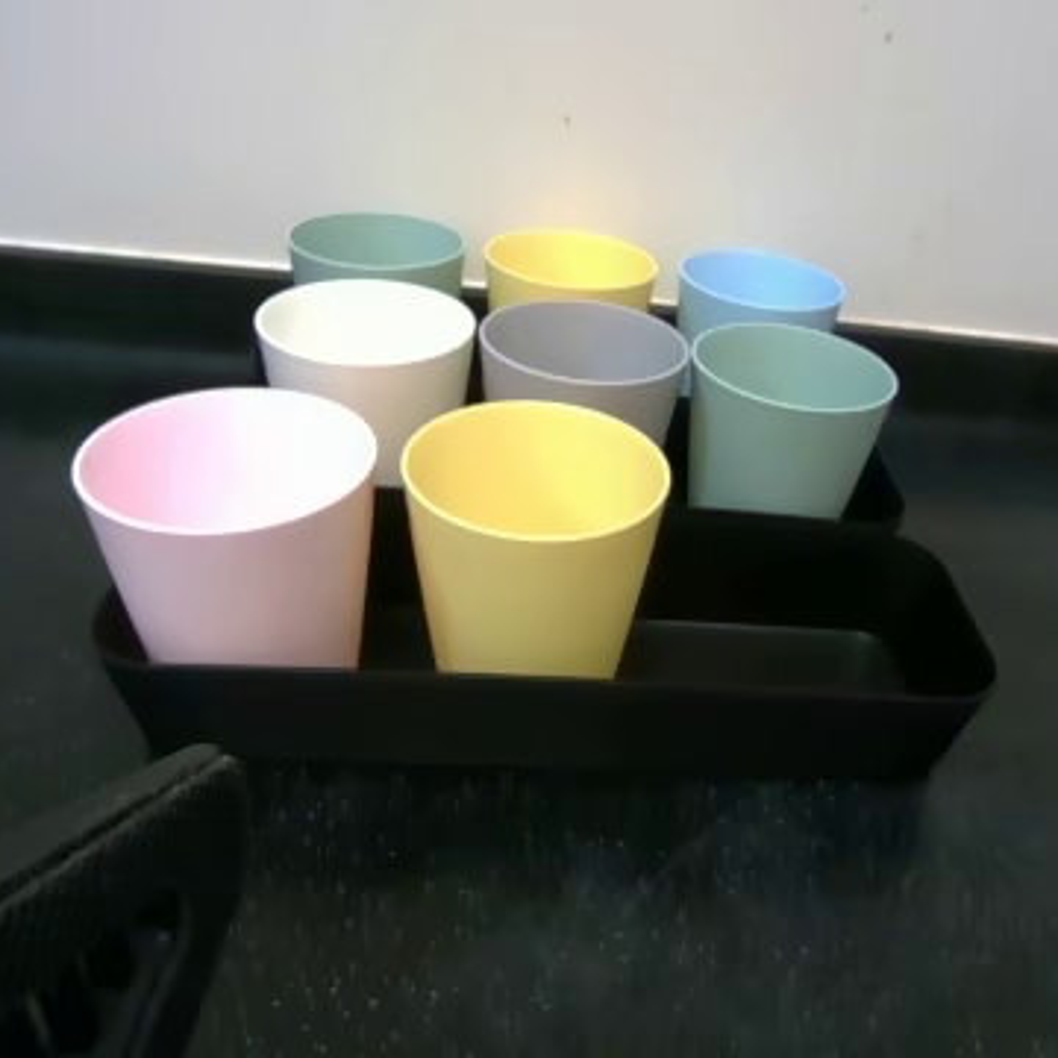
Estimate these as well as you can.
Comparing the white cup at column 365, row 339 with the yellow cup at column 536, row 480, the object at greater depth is the white cup.
